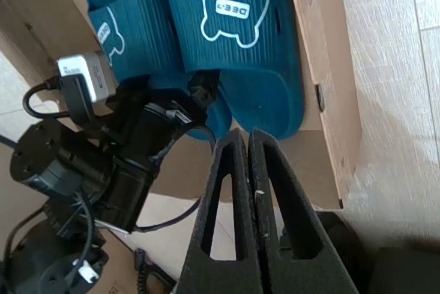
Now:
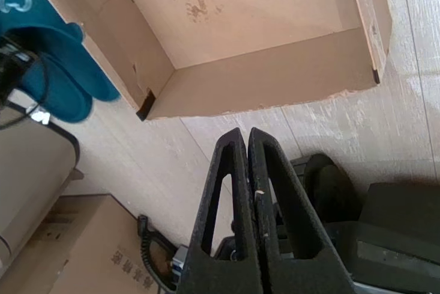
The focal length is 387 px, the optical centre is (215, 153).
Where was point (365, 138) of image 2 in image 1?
[375, 199]
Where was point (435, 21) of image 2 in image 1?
out of view
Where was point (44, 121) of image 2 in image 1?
hidden
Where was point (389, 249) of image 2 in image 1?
out of view
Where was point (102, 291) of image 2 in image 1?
out of view
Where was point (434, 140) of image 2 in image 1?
out of view
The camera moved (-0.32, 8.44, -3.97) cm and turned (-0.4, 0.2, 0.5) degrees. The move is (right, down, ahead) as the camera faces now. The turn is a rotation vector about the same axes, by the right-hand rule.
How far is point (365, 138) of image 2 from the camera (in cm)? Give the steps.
Same point in image 1: (375, 199)
Lens distortion: small
With the camera's turn undone = (375, 199) rotated by (0.4, -0.2, -0.5) degrees = (374, 195)
Parallax in y = 195 - 138 = 57 px
Pixels from centre = 195 - 153 = 42 px
Depth = (focal length * move down - pixels from centre * move ahead) / parallax = (387 * 8.44 - 42 * (-3.97)) / 57 = (3266.28 - (-166.74)) / 57 = 3433.02 / 57 = 60.2 cm
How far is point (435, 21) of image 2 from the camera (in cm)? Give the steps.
Same point in image 1: out of view, so can't triangulate
Estimated depth: about 43.6 cm
